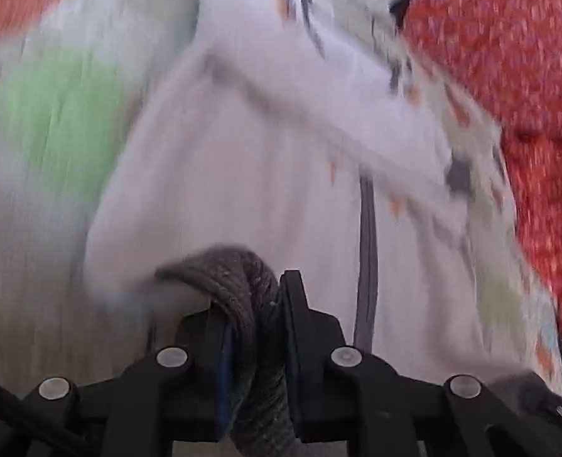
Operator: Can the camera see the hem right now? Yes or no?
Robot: yes
